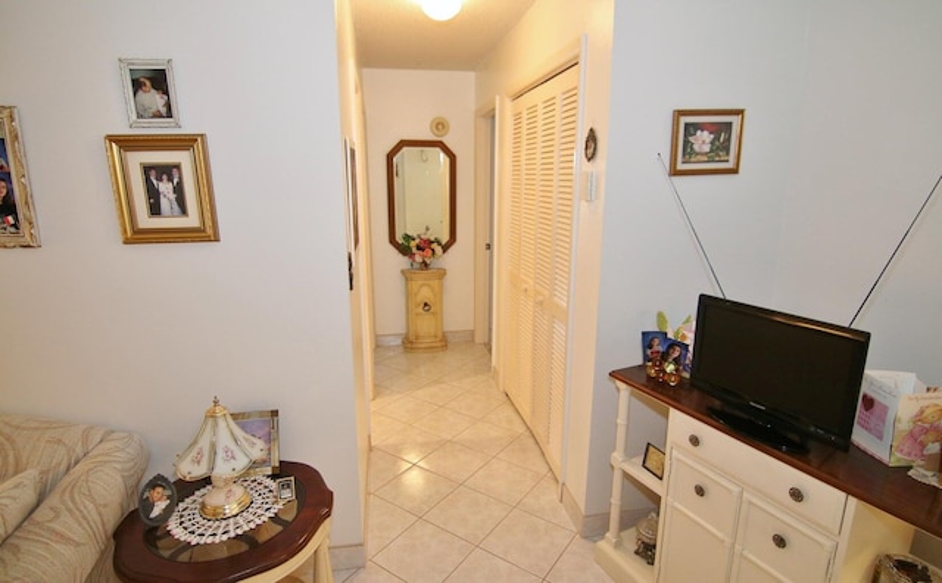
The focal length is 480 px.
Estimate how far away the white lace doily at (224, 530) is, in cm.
141.3
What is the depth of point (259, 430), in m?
1.72
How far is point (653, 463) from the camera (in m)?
1.87
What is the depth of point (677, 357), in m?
1.84
